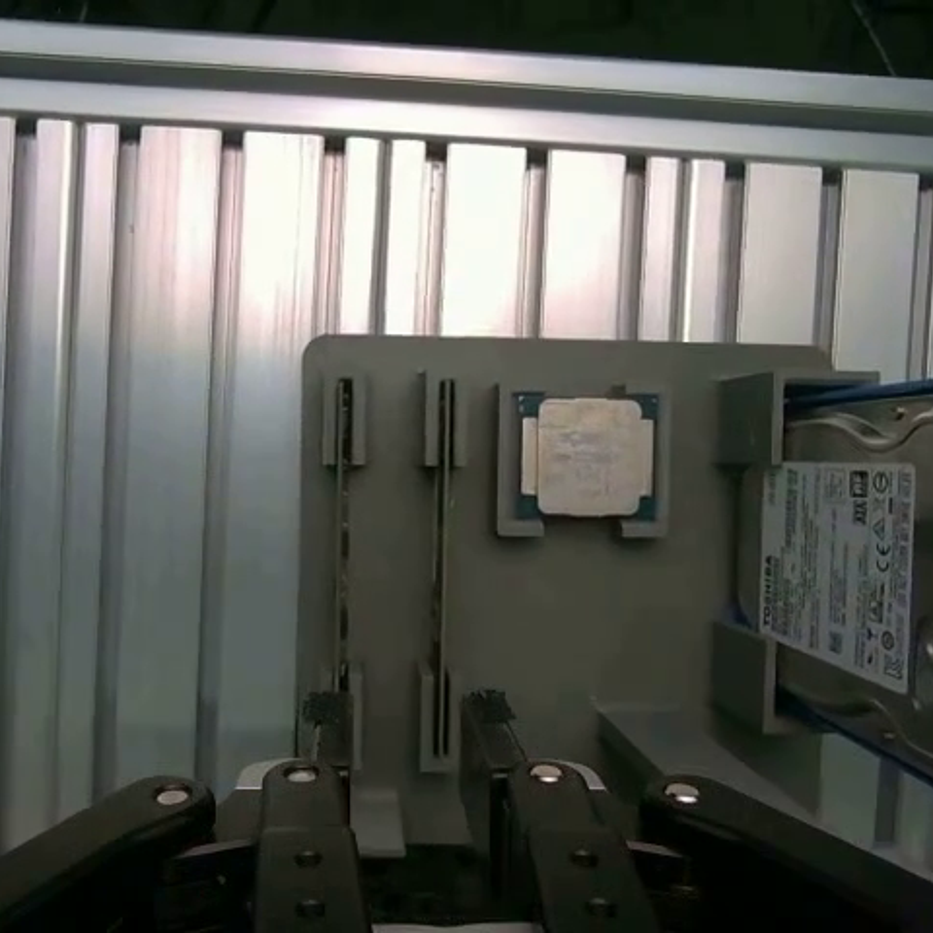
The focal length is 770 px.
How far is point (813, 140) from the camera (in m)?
0.304
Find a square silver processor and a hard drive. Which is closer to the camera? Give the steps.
Square silver processor: pixel (586, 457), depth ≈ 28.0 cm
Hard drive: pixel (848, 572), depth ≈ 22.5 cm
Compare the depths: 22.5 < 28.0
Closer: hard drive
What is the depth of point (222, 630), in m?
0.296
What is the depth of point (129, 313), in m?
0.297
